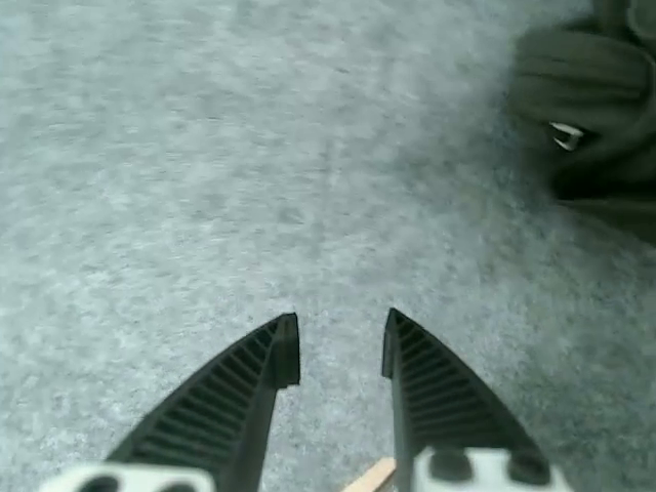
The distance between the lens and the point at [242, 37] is 0.175 m.
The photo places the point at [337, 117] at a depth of 0.177 m.
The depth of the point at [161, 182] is 0.187 m.
